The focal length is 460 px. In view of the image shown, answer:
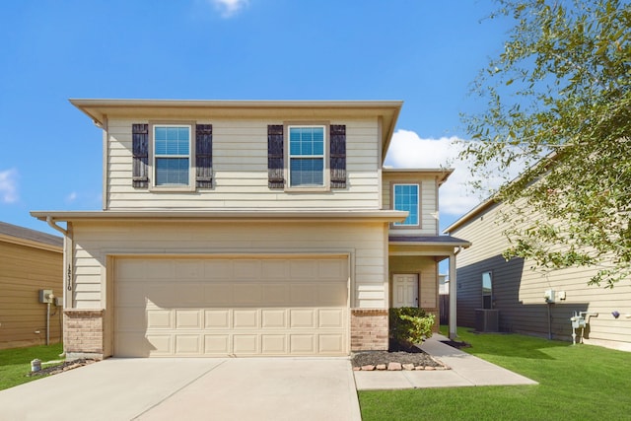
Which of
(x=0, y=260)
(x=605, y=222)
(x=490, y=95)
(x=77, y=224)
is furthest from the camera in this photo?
(x=0, y=260)

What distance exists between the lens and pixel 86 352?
31.1 feet

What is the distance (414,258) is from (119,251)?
9.27 meters

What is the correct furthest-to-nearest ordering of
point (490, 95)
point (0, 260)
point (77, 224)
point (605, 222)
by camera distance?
point (0, 260) → point (77, 224) → point (490, 95) → point (605, 222)

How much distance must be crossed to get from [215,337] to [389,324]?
3817mm

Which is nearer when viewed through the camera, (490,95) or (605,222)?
(605,222)

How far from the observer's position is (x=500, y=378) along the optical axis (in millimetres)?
7461

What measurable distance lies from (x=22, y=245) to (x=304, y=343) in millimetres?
9333

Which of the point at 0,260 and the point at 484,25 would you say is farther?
the point at 0,260

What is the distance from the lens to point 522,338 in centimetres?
1452

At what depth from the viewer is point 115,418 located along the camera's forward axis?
5574 mm

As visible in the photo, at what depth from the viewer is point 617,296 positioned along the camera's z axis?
1136 cm

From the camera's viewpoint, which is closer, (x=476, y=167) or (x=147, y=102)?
(x=476, y=167)

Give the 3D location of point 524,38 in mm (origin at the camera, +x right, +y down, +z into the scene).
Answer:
(2765, -2275, 6066)

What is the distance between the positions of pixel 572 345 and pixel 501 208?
5.78 meters

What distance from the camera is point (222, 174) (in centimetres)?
1053

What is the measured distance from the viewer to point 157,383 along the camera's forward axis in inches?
292

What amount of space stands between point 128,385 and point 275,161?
550cm

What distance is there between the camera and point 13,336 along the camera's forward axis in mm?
12883

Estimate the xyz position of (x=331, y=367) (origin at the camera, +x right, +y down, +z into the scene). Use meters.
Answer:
(0.31, 2.96, 8.62)

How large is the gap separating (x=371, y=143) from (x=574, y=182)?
513 cm

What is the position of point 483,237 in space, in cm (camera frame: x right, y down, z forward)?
(714, 113, 1942)

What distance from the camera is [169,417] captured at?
5.58m
